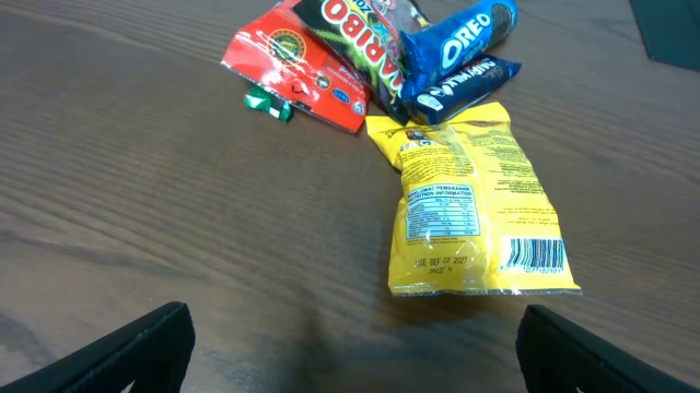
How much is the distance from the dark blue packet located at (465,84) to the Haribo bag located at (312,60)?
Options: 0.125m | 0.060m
0.125m
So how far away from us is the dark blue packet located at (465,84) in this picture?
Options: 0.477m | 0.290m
0.290m
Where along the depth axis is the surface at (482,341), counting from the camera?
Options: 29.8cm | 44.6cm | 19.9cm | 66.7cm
19.9cm
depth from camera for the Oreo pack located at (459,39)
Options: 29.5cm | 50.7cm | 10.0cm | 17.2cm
29.5cm
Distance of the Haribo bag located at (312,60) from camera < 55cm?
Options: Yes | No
Yes
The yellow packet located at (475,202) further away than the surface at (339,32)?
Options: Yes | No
No
